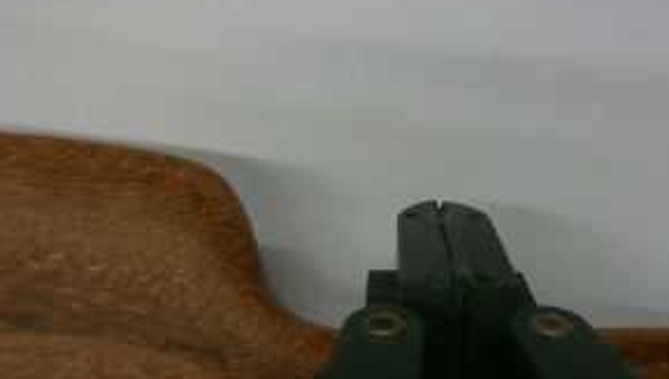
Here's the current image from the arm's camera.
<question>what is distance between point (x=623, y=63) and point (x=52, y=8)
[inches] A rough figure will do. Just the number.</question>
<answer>7</answer>
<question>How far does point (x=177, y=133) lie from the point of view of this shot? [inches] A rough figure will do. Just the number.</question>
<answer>6</answer>
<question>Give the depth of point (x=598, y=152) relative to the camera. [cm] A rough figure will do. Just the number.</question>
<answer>12</answer>
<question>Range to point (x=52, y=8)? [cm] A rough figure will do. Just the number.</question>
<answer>17</answer>
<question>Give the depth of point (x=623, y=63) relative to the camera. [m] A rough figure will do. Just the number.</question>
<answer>0.12</answer>
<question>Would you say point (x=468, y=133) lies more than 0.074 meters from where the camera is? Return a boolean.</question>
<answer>true</answer>
